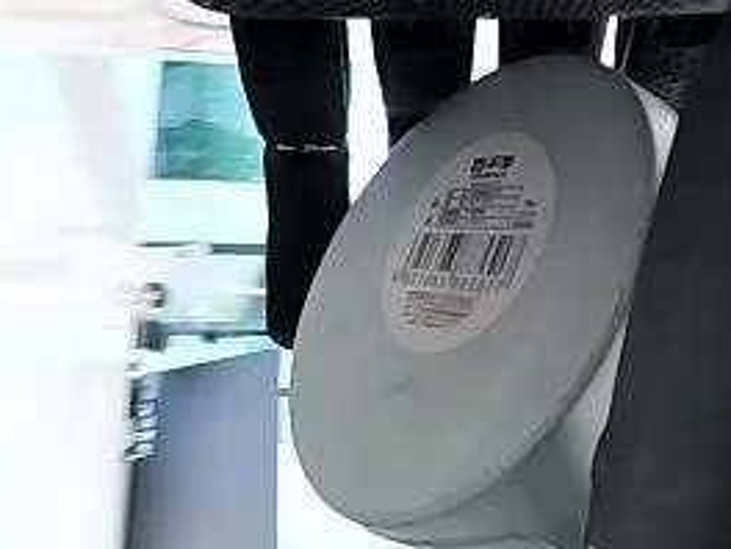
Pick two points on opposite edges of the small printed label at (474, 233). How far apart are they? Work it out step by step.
Real size ≈ 3.1 cm
Endpoints: (412, 351), (527, 136)
Size in the image = sqrt((527 - 412)^2 + (351 - 136)^2) = 244 px
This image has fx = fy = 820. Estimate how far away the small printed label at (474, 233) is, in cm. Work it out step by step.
Distance = focal length * real size / size in the image = 820 * 3.1 / 244 = 10.4 cm
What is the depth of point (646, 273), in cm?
6.3
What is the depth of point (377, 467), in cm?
10.1
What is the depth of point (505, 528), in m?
0.091
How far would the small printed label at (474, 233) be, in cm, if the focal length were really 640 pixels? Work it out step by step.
Distance = focal length * real size / size in the image = 640 * 3.1 / 244 = 8.1 cm
